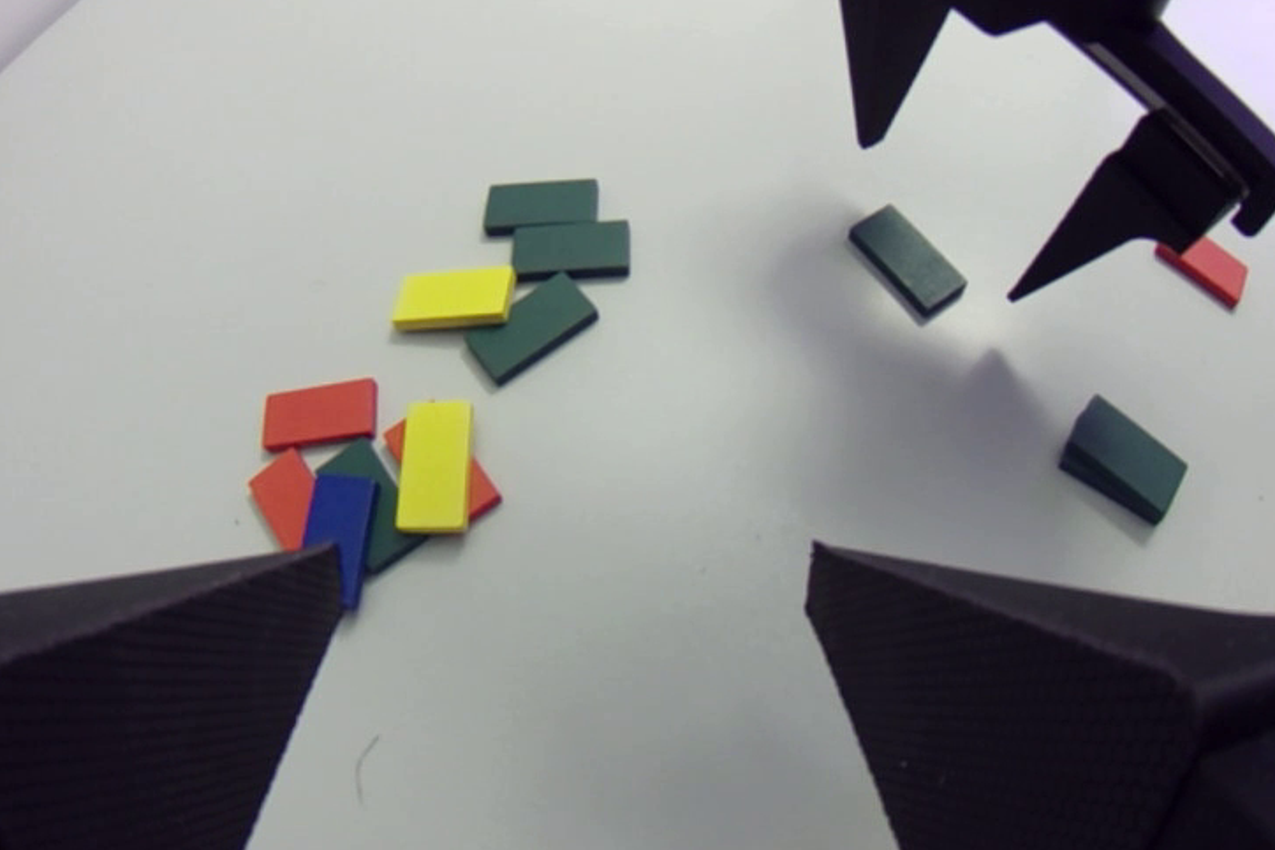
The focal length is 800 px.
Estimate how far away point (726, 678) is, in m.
0.209
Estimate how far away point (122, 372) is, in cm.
29.8
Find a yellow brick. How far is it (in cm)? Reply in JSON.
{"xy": [451, 300], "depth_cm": 27.4}
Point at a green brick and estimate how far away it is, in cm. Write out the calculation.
Position in the image: (553, 314)
Opposite edges: (480, 363), (581, 293)
Span in pixels = sqrt((581 - 480)^2 + (363 - 293)^2) = 123 px
True span ≈ 4.2 cm
Depth = focal length * true span / span in pixels = 800 * 4.2 / 123 = 27.3 cm
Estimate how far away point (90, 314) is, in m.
0.319
